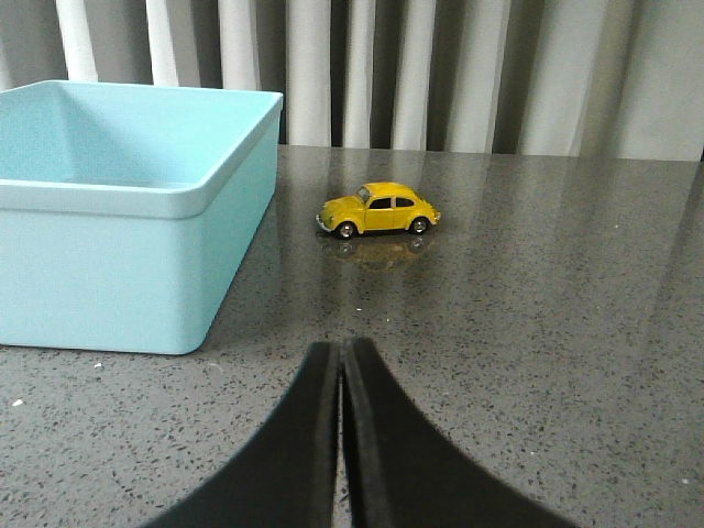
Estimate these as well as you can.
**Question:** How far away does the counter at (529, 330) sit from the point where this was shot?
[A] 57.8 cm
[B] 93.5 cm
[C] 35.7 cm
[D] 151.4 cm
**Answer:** [C]

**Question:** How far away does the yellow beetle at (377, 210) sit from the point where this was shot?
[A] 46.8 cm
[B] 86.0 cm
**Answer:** [A]

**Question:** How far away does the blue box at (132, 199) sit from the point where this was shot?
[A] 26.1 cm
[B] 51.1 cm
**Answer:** [A]

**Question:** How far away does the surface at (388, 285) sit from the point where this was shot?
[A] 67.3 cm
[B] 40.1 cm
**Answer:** [B]

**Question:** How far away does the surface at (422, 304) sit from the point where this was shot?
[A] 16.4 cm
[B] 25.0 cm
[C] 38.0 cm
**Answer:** [C]

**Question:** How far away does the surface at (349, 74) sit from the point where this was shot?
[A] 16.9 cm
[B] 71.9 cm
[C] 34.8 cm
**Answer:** [B]

